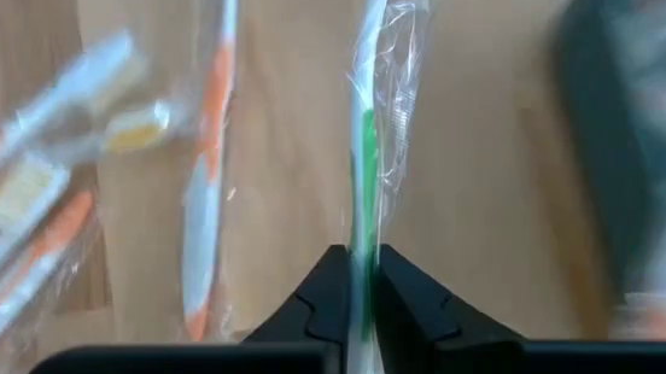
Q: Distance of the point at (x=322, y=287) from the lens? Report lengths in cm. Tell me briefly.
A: Along the camera's viewing axis, the point at (x=322, y=287) is 7.6 cm out.
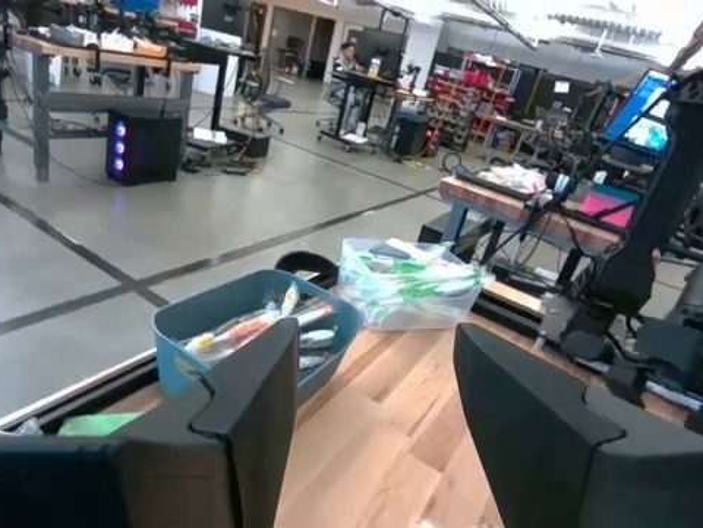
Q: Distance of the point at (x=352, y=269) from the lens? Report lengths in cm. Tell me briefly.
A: Along the camera's viewing axis, the point at (x=352, y=269) is 69.9 cm out.
